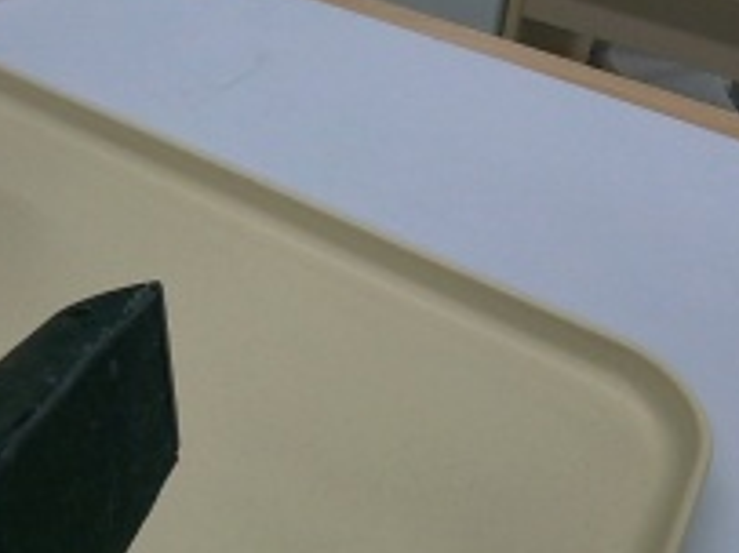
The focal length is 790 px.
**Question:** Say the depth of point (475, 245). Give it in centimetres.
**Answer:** 27.8 centimetres

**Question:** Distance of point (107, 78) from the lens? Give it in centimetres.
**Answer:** 36.1 centimetres

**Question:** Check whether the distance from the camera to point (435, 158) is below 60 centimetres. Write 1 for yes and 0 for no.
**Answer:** 1

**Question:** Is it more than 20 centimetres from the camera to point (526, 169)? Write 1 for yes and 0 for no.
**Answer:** 1

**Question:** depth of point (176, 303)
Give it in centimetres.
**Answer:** 23.4 centimetres

